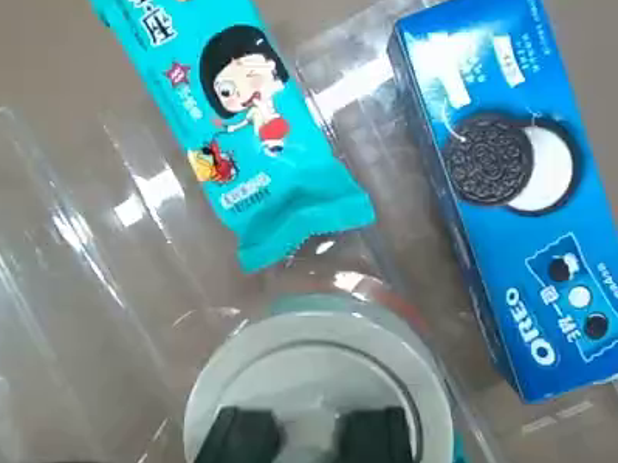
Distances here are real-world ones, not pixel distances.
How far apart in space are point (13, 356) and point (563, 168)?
31.7 cm

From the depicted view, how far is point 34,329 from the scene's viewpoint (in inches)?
14.02

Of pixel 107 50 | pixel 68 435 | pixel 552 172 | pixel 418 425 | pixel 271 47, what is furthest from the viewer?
pixel 68 435

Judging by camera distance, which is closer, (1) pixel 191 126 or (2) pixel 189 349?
(1) pixel 191 126

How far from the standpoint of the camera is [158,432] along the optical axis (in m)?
0.356

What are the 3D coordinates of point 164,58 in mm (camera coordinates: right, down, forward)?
(-49, -60, 212)

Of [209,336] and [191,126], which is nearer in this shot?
[191,126]

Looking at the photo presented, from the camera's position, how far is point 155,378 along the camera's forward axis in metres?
0.353

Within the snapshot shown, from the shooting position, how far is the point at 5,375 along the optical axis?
0.360 metres

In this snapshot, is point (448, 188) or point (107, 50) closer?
point (448, 188)

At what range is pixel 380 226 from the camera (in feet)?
1.100

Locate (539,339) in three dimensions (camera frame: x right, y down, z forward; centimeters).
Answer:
(10.0, 4.7, 25.2)

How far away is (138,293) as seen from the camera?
0.350 metres

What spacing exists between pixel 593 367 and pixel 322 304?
15.2 cm

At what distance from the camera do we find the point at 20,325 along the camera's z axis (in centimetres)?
35.6

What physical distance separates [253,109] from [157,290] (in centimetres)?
17.2

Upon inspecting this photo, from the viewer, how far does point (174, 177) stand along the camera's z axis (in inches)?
13.46

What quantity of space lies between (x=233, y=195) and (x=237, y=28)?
57 mm

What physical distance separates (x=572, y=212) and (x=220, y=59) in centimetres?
15.5

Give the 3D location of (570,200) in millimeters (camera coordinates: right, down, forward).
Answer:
(111, -13, 246)

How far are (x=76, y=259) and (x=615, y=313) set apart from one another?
28.4cm

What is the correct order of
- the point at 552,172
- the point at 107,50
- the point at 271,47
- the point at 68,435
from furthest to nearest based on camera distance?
the point at 68,435 > the point at 107,50 > the point at 552,172 > the point at 271,47

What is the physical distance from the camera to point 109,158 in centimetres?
34.4
